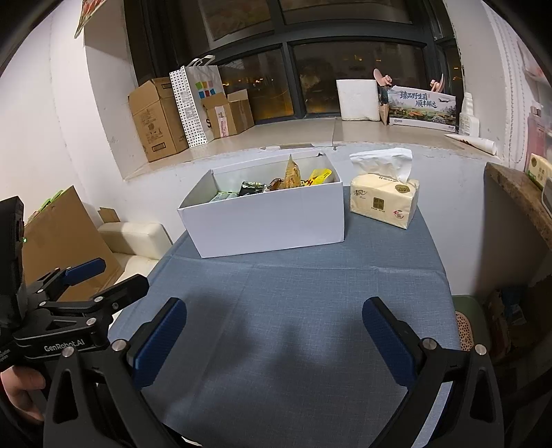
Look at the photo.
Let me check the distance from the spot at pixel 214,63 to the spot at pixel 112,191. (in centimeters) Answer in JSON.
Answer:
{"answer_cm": 87.6}
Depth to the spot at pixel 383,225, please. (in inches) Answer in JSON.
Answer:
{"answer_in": 15.3}
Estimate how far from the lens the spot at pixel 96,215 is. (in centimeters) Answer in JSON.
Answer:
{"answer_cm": 107.1}
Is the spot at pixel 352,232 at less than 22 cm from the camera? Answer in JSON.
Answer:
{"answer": false}
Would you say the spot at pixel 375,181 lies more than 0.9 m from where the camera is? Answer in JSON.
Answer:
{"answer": false}
